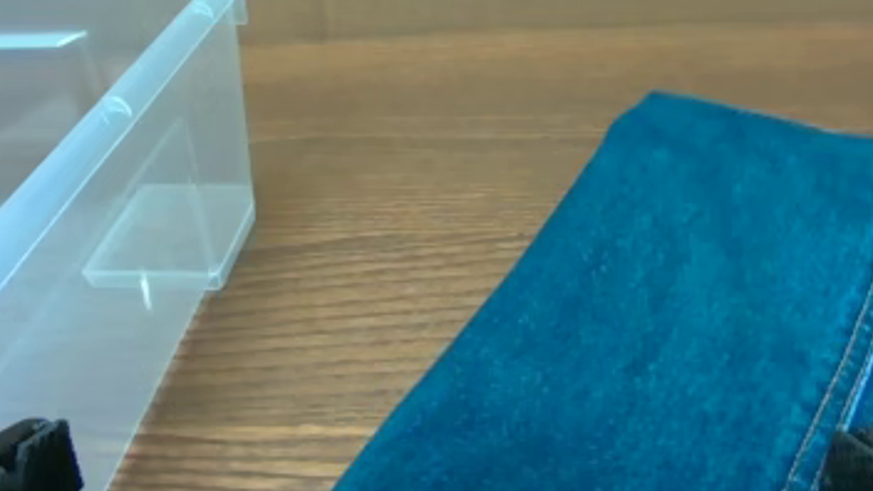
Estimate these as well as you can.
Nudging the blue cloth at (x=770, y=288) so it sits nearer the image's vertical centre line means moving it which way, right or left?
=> left
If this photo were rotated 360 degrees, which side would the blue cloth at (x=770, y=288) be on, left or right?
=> right
